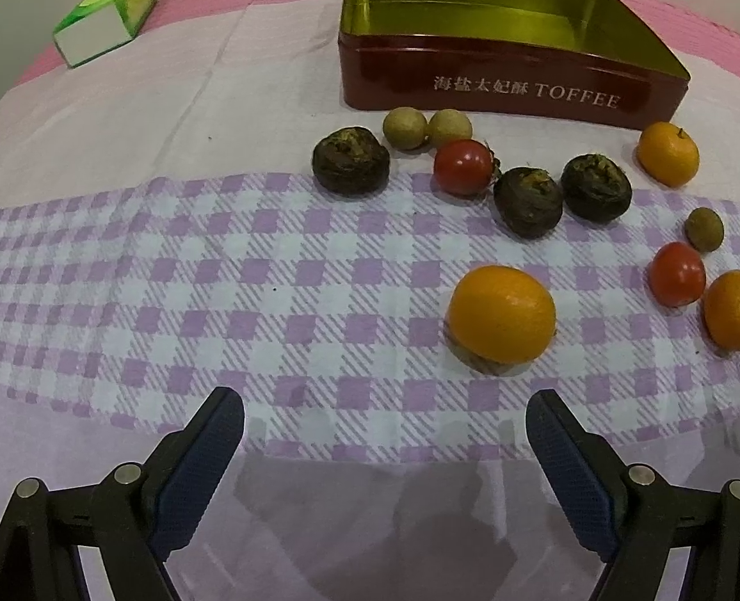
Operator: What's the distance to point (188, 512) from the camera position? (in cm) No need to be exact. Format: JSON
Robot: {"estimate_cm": 7}
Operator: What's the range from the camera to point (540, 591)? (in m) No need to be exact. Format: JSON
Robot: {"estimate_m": 0.11}
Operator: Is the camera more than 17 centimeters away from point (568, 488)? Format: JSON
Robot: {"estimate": false}
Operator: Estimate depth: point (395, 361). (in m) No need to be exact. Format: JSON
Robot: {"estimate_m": 0.16}
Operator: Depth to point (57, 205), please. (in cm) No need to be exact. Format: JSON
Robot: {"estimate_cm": 21}
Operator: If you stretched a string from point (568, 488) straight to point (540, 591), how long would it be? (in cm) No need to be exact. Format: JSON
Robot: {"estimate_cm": 8}
